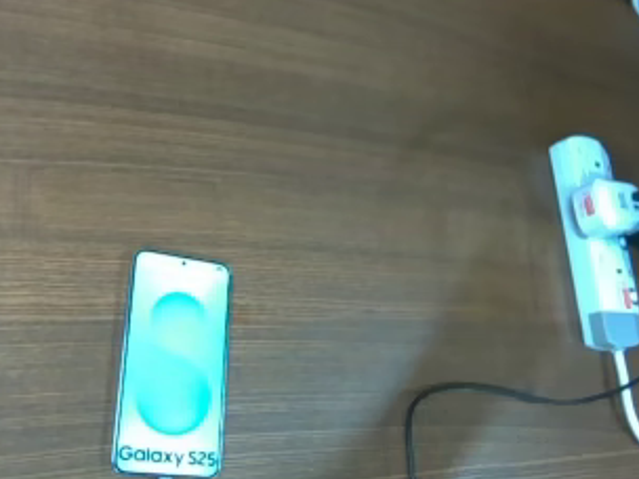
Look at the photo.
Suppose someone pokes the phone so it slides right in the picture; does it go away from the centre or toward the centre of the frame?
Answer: toward the centre
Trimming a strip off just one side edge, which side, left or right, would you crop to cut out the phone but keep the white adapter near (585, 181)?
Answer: left
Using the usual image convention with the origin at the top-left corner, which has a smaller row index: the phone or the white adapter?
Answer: the white adapter
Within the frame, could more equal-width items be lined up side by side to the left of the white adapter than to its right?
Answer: yes
